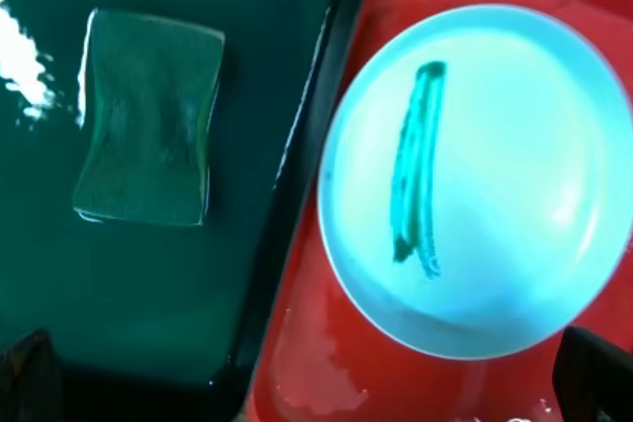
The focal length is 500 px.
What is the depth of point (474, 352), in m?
0.266
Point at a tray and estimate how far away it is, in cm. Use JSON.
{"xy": [357, 396], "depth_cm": 27.7}
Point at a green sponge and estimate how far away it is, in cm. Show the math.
Pixel: (156, 55)
Edge pixels: (137, 220), (159, 16)
Span in the image = √((159 - 137)² + (220 - 16)²) = 205 px
Physical span ≈ 8.7 cm
Distance = focal length · physical span / span in the image = 500 · 8.7 / 205 = 21.2 cm
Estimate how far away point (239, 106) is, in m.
0.244
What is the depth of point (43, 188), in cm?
22.9
